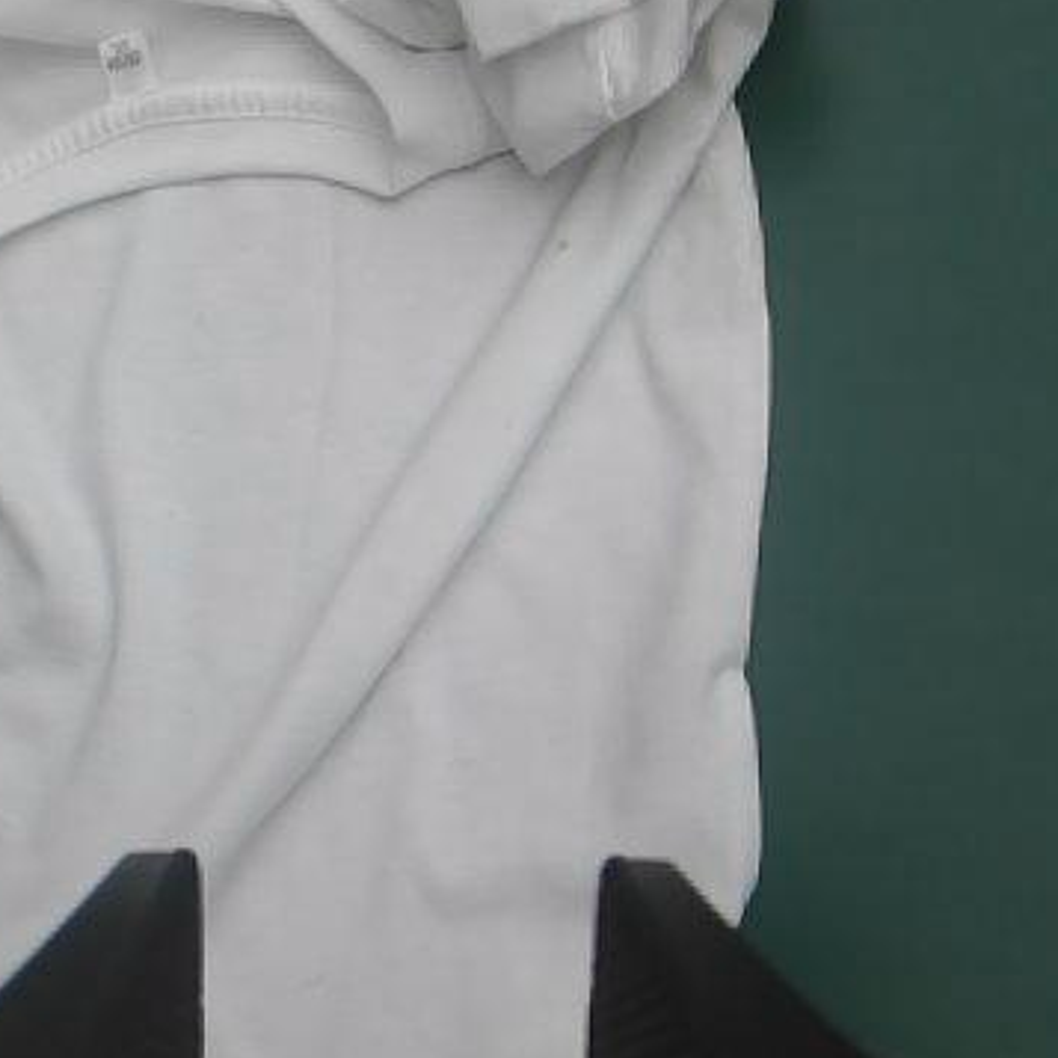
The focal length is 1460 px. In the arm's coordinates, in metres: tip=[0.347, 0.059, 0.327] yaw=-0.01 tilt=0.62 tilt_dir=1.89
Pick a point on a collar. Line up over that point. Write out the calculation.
Collar: pixel (146, 125)
Going straight down, the gripper lands at: (595, 924)
Error right in the picture ≈ -0.123 m
Error up in the picture ≈ 0.217 m
Picture right, in the arm's axes = (cos(yaw), sin(yaw)) = (cos(-0.01), sin(-0.01)) = (1.000, -0.010)
Picture up, in the arm's axes = (-sin(yaw), cos(yaw)) = (0.010, 1.000)
Move = error right × picture right + error up × picture up = -0.123 × (1.000, -0.010) + 0.217 × (0.010, 1.000) = (-0.121, 0.218) m
Target = tip + move = (0.347, 0.059) + (-0.121, 0.218) = (0.226, 0.277) m
Distance to move = √((-0.121)² + 0.218²) = 0.249 m
Already lined up (within 0.02 m)? 0.249 ≥ 0.02, so no
